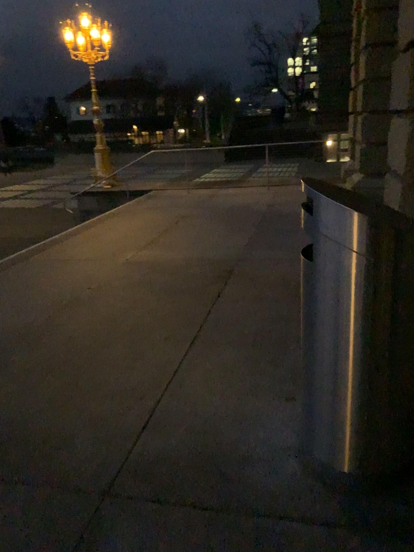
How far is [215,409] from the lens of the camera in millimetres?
2537

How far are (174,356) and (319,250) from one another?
1.70 meters

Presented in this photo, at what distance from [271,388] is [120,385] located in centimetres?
92

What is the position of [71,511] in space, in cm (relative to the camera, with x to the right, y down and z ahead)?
(-57, 101, 193)

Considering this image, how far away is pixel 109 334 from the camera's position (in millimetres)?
3561

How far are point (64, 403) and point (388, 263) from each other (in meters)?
2.00

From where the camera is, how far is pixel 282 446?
7.29ft

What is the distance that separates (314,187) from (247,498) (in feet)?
4.28

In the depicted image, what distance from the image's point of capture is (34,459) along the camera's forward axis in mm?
2260

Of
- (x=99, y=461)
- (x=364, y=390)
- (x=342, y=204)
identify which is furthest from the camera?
(x=99, y=461)

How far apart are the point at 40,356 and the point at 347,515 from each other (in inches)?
91.3

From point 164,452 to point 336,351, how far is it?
101cm

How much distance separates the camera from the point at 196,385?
2779 millimetres

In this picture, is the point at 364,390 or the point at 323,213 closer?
the point at 323,213

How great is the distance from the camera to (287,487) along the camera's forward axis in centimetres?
197

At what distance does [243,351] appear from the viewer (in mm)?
3156

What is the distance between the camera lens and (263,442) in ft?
7.40

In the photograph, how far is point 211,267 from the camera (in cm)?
496

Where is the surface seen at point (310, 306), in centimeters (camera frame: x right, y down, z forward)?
(42, 14, 184)

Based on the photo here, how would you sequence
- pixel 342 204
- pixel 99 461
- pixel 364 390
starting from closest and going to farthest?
1. pixel 342 204
2. pixel 364 390
3. pixel 99 461

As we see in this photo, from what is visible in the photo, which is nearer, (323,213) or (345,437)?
(323,213)

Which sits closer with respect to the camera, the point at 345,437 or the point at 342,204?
the point at 342,204

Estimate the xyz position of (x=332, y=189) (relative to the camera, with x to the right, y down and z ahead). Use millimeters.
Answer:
(473, -301, 1724)
